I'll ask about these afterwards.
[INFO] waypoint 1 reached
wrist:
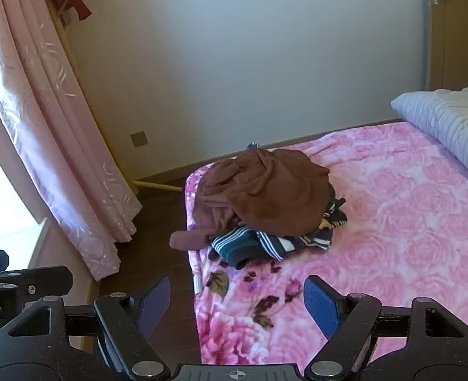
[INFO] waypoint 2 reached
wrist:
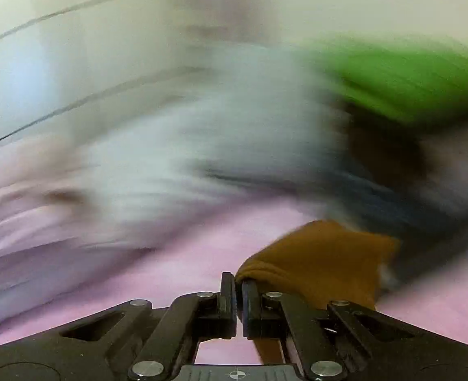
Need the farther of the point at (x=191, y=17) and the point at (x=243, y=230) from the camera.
The point at (x=191, y=17) lies farther out.
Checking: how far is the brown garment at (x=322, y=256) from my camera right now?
Roughly 137 millimeters from the viewpoint.
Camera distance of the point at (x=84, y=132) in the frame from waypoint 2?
I'd estimate 1740 millimeters.
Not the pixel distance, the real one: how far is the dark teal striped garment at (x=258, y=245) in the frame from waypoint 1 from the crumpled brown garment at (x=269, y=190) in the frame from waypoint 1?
Around 124 millimeters, point to point.
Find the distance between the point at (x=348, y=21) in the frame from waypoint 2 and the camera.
It's roughly 897 millimeters from the lens.
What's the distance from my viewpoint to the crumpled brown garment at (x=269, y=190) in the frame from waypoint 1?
Roughly 648 millimeters from the viewpoint.
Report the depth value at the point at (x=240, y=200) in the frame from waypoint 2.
Around 589 millimeters.
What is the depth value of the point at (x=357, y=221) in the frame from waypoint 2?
Around 370 millimeters.
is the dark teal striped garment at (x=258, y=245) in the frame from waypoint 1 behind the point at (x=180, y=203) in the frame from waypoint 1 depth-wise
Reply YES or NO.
NO
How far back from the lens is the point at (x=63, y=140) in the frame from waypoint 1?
About 1079 millimeters from the camera.
